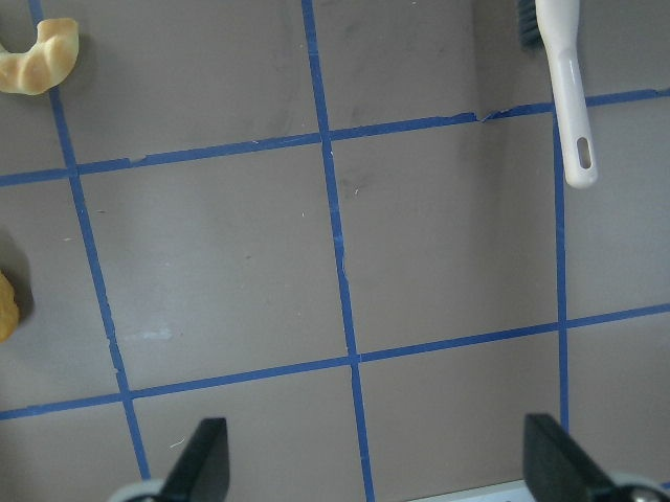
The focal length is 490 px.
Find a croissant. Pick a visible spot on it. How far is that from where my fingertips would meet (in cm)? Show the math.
Where the fingertips would meet: at (373, 427), depth ≈ 16.0 cm
Croissant: at (41, 58), depth ≈ 41.5 cm
Ahead = object depth - fingertip depth = 41.5 - 16.0 = 25.5 cm
Right of the fingertips ≈ -26.6 cm
Down from the fingertips ≈ -22.5 cm
Total distance = sqrt(ahead^2 + right^2 + down^2) = sqrt(25.5^2 + (-26.6)^2 + (-22.5)^2) = 43.2 cm
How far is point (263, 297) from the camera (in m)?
0.505
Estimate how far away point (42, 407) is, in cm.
50.9
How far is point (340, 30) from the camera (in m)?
0.456
